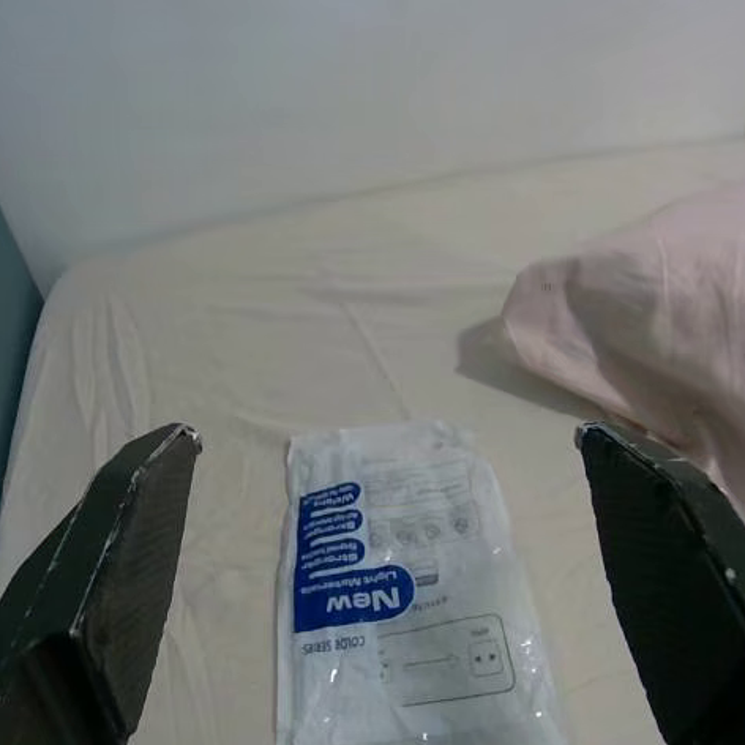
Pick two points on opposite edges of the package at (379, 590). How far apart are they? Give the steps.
True span: about 18.4 cm
Edges: (278, 590), (527, 590)
Span in the image = 527 - 278 = 249 px
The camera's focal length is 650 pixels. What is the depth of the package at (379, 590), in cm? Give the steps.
Distance from the camera = focal length * true span / span in the image = 650 * 18.4 / 249 = 48.0 cm
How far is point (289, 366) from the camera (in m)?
0.683
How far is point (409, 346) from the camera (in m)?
0.679
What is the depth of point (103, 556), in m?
0.073
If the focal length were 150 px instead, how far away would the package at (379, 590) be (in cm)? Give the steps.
Distance from the camera = focal length * true span / span in the image = 150 * 18.4 / 249 = 11.1 cm
